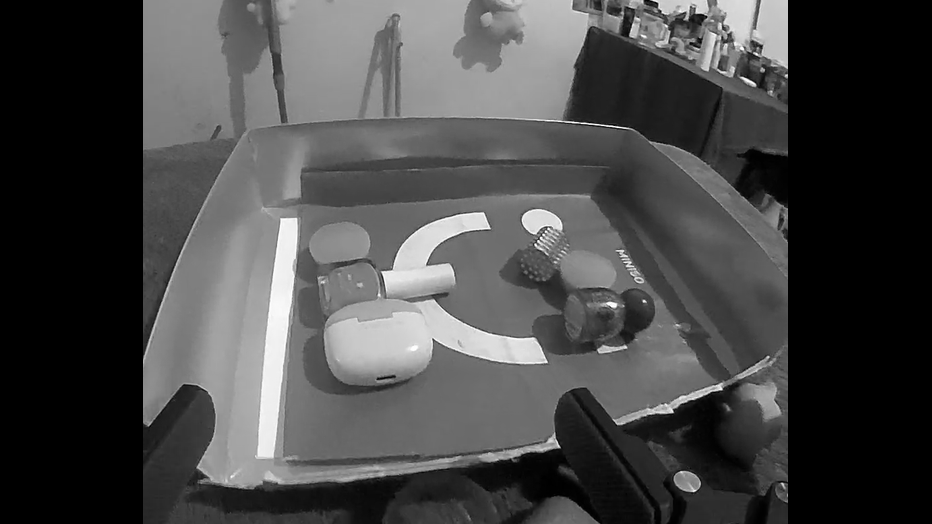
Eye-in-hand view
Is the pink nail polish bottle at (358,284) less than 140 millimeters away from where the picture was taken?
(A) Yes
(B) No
B
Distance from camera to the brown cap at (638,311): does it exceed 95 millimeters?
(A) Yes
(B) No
A
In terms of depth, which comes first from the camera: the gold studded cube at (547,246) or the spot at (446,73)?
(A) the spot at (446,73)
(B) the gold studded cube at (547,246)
B
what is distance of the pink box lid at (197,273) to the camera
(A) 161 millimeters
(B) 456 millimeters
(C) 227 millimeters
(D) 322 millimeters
A
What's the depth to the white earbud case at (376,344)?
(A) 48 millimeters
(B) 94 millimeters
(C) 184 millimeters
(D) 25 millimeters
C
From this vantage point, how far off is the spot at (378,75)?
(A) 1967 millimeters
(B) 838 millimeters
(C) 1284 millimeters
C
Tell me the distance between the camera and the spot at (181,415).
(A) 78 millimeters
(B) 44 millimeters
A
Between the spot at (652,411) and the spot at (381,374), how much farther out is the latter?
25 millimeters.
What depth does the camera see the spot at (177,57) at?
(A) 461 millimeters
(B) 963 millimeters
B
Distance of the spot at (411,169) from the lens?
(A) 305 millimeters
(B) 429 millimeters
A
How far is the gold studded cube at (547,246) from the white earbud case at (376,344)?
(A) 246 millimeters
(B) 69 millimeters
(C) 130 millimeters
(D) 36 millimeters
C
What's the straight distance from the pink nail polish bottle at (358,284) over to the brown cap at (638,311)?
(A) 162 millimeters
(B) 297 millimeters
A
